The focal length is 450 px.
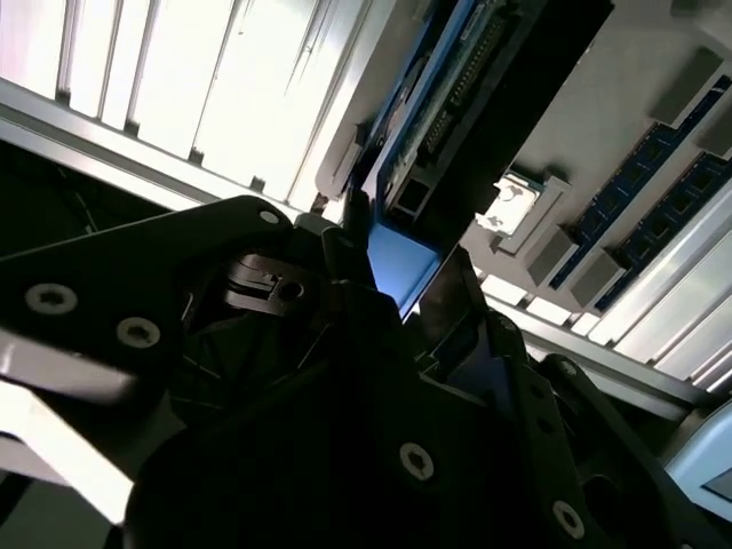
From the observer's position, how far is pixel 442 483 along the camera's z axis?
0.208ft

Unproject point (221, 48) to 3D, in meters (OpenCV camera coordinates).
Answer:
(-0.078, -0.121, 0.243)

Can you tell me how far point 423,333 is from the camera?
134mm

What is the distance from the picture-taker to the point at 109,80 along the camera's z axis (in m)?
0.252

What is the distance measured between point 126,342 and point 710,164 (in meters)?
0.299

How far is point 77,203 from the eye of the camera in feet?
3.853

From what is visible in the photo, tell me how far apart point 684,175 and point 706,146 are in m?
0.019

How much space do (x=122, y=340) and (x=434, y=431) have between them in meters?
0.049

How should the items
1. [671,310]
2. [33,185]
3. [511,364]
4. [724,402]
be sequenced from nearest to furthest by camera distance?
[511,364] → [671,310] → [724,402] → [33,185]

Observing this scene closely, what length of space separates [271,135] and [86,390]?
0.743ft

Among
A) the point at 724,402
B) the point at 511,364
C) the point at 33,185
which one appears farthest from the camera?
the point at 33,185

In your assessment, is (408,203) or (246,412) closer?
(246,412)

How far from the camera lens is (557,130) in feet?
0.828

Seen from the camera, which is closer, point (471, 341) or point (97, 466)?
point (97, 466)

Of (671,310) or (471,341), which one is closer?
(471,341)

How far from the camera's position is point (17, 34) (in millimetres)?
242

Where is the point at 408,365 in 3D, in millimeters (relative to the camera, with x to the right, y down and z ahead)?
(8, 17, 83)

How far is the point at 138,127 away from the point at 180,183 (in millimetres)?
39

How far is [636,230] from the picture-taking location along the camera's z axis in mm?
277

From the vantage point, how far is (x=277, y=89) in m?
0.253

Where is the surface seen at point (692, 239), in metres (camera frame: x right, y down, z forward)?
(0.216, -0.021, 0.294)

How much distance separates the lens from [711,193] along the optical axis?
24.1 cm

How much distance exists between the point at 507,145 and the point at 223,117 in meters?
0.201
